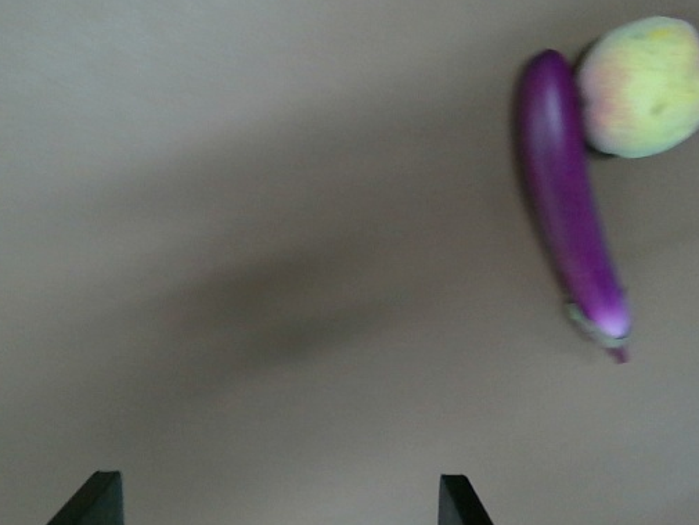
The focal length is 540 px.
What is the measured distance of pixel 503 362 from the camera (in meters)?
0.429

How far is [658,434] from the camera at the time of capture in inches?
19.47

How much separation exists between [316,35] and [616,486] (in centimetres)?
46.9

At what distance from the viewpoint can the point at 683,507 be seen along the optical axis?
1.745 feet

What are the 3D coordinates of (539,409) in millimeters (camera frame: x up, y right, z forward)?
(-123, 158, 452)

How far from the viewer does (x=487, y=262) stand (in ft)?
1.313

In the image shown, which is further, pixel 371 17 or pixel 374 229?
pixel 374 229

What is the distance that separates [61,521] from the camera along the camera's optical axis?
0.115 meters

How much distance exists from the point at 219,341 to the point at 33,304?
0.120 meters

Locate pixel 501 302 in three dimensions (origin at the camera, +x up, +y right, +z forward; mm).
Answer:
(-31, 115, 413)

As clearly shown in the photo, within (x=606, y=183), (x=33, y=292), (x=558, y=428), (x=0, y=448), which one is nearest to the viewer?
(x=33, y=292)

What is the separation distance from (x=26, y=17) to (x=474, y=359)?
370 millimetres

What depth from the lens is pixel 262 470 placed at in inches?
15.86

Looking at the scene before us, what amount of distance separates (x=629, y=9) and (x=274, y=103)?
0.801 feet

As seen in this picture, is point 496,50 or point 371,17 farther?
point 496,50

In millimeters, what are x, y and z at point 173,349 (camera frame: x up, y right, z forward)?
(-60, -120, 359)

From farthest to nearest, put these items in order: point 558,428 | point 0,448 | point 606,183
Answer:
point 558,428 → point 606,183 → point 0,448

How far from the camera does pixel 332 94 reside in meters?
0.338

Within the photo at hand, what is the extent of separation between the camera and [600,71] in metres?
0.333

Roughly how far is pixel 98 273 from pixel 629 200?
382 millimetres

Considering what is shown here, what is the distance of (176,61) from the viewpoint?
0.310 meters

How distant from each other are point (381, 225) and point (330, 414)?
149mm
